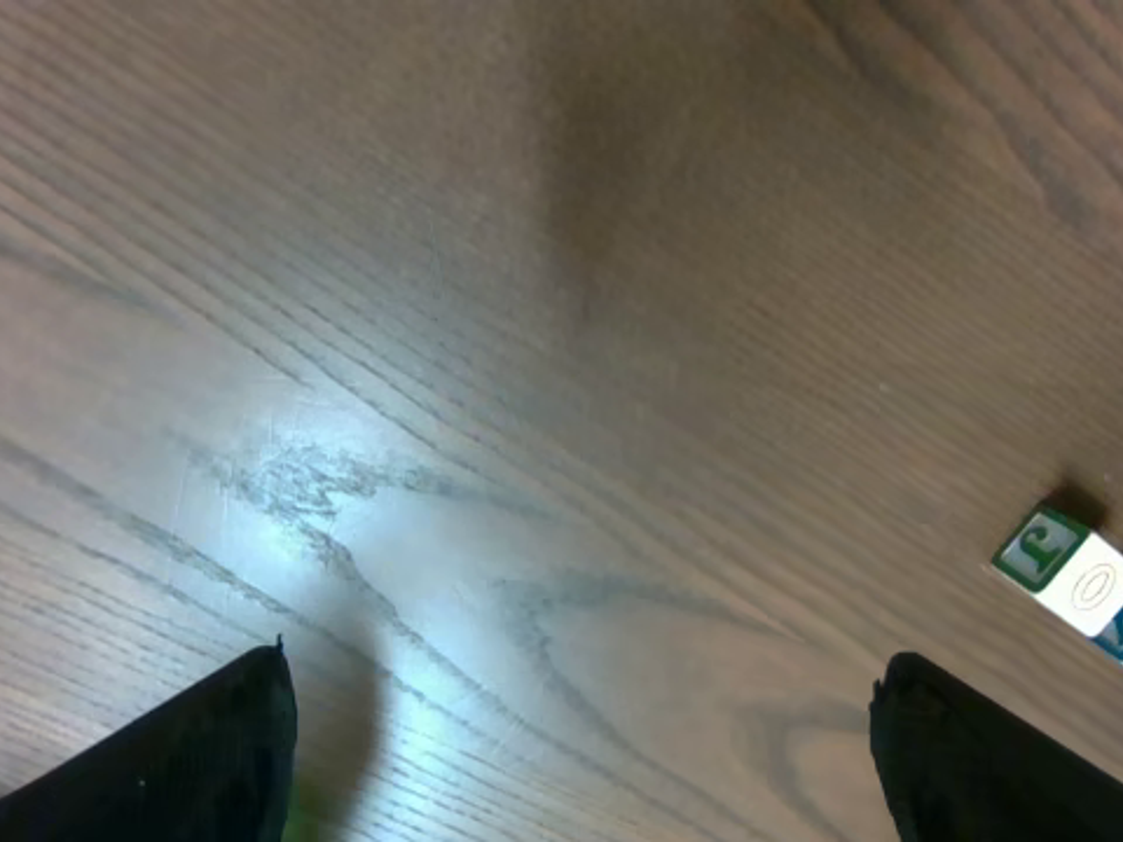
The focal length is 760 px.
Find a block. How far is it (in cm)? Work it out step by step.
Position in the image: (1056, 557)
Edges: (1044, 602), (1097, 534)
Apparent size = sqrt((1097 - 1044)**2 + (602 - 534)**2) = 86 px
Real size ~ 3.0 cm
Depth = focal length * real size / apparent size = 760 * 3.0 / 86 = 26.5 cm
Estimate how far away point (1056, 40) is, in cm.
25.4
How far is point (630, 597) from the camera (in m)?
0.282
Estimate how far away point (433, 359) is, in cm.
25.5
